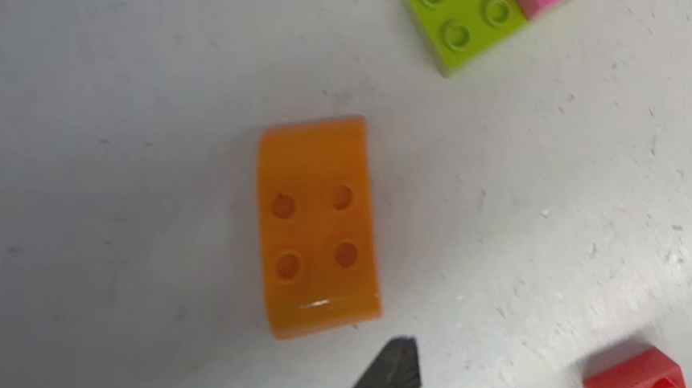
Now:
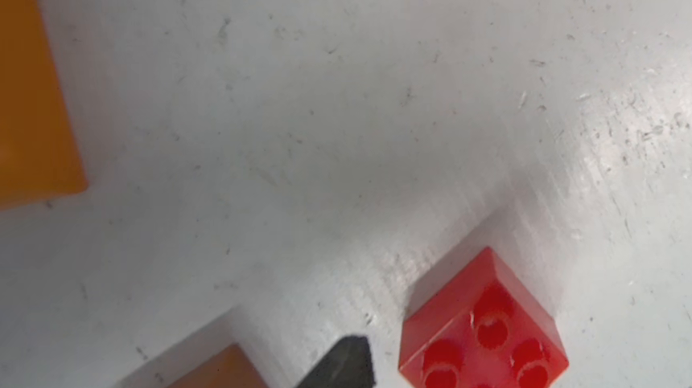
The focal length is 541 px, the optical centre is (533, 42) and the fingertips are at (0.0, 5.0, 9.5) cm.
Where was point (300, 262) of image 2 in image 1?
[515, 378]
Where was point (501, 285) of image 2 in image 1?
[668, 379]
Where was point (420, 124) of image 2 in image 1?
[601, 272]
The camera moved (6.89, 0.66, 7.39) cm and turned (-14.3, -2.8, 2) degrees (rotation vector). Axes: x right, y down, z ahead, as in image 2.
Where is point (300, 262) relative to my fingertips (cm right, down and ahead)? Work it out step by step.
Match in image 1: (515, 378)
Lens distortion: small
Corrected for the turn = (515, 378) rotated by (14.3, 2.8, -2) degrees = (550, 213)
Shift in x = 550 - 300 = 250 px
Pixels from centre = 550 - 533 = 17 px
Depth = (focal length * move right - pixels from centre * move ahead) / shift = (541 * 6.89 - 17 * 7.39) / 250 = (3727.49 - 125.63) / 250 = 3601.86 / 250 = 14.4 cm
Right of the camera: about -6.3 cm
Down from the camera: about 5.5 cm
From the fingertips = (right, down, depth) - fingertips = (-6.3, 5.5, 14.4) - (0.0, 5.0, 9.5) = (-6.3, 0.5, 4.9) cm
Between the fingers? no
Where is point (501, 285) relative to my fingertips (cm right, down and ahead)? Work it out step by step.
Match in image 1: (668, 379)
Lens distortion: small
Corrected for the turn = (668, 379) rotated by (14.3, 2.8, -2) degrees = (688, 212)
Shift in x = 688 - 501 = 187 px
Pixels from centre = 688 - 533 = 155 px
Depth = (focal length * move right - pixels from centre * move ahead) / shift = (541 * 6.89 - 155 * 7.39) / 187 = (3727.49 - 1145.45) / 187 = 2582.04 / 187 = 13.8 cm
Right of the camera: about -0.9 cm
Down from the camera: about 5.8 cm
From the fingertips = (right, down, depth) - fingertips = (-0.9, 5.8, 13.8) - (0.0, 5.0, 9.5) = (-0.9, 0.8, 4.3) cm
Between the fingers? no
